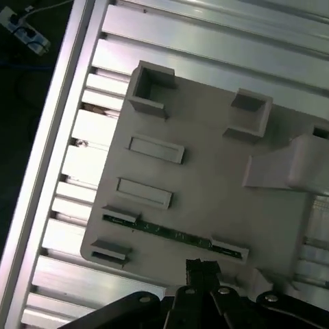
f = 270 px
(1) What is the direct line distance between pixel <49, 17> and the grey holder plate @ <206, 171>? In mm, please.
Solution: 1213
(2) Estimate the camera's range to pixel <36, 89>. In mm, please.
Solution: 1156
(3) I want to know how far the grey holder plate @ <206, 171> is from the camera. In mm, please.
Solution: 276
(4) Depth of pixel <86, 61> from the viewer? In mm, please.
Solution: 299
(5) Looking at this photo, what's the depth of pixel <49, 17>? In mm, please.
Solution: 1174
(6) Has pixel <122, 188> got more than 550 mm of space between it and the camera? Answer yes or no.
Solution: No
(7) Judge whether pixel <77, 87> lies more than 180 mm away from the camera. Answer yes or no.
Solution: Yes
